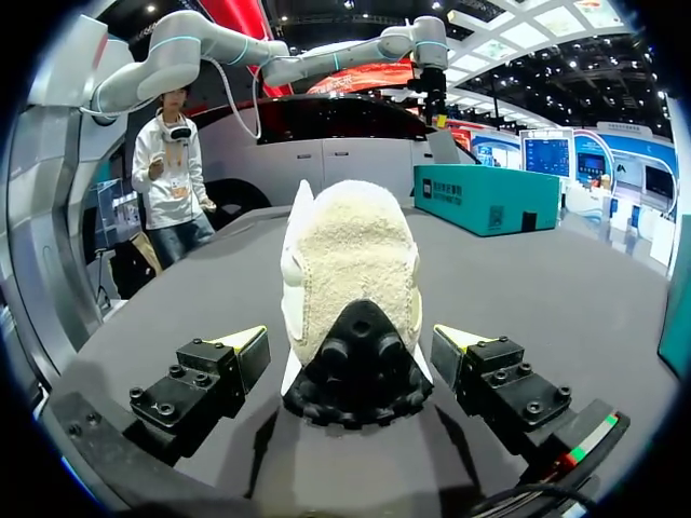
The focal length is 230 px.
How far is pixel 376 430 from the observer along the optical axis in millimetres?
97

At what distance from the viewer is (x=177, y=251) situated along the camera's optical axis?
3.305ft

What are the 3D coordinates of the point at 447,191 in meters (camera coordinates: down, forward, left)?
(-0.138, 0.508, -0.234)

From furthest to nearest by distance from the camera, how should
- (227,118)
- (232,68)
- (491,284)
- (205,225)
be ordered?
(232,68) > (227,118) > (205,225) > (491,284)

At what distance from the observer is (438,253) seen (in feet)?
1.117

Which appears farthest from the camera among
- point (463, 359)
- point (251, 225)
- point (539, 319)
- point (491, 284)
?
point (251, 225)

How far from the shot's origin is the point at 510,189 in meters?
0.371

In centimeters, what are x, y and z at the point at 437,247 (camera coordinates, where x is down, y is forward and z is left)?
(-0.2, 36.4, -14.5)

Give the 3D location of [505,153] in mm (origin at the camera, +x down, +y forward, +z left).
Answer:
(-2542, 4719, -4150)

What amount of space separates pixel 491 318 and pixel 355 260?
0.537ft

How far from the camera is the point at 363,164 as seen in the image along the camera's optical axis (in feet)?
8.158

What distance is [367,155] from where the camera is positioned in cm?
245.7

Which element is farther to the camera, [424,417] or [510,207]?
[510,207]

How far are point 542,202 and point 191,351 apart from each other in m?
0.625

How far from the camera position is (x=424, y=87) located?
0.515m

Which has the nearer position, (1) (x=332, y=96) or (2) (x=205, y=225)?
(2) (x=205, y=225)

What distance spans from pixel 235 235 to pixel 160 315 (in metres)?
0.350

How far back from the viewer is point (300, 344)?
96 mm

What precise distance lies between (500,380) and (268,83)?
2.614ft

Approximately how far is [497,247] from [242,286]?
40.5 centimetres

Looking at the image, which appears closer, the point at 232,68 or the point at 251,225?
the point at 251,225

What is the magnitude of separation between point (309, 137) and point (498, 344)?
2.655 m

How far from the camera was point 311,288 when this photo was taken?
3.77 inches
